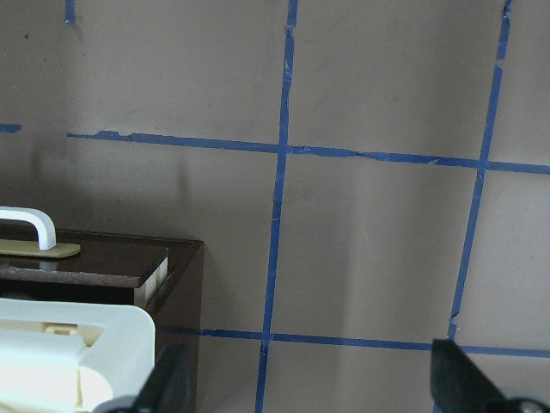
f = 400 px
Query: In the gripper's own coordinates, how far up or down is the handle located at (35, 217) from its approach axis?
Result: up by 2.6 cm
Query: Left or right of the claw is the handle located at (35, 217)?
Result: left
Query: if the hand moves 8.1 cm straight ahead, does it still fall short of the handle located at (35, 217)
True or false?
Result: true
